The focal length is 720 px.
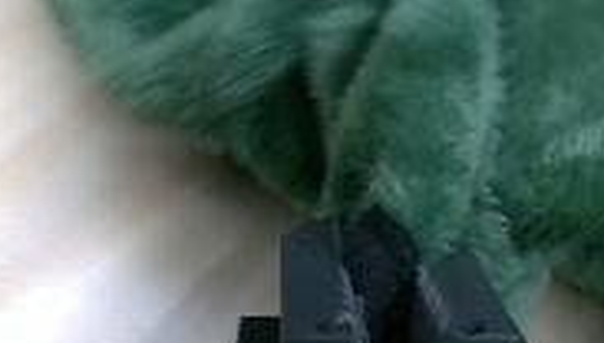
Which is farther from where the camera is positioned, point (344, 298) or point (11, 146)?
point (11, 146)

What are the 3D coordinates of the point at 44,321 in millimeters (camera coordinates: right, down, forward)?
(-51, 30, 139)

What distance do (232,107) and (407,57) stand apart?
3.6cm

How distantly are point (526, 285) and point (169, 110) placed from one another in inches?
2.82

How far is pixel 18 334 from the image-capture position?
137 mm

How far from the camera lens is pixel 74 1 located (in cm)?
14.9

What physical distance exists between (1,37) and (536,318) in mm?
141

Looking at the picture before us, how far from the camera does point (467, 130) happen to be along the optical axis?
0.317ft

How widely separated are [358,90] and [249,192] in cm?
6.6

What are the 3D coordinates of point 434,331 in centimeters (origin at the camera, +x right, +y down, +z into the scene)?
(1.5, 1.8, 8.0)

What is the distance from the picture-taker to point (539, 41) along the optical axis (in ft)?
0.399

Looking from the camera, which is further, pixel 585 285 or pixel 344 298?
pixel 585 285

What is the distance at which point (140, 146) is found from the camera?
164mm

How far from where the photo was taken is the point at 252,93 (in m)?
0.119

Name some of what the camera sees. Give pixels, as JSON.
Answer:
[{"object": "green fleece", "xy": [529, 54]}]

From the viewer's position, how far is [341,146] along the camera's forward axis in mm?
102

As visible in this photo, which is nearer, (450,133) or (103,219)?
(450,133)

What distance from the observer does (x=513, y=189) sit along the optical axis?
0.115 m
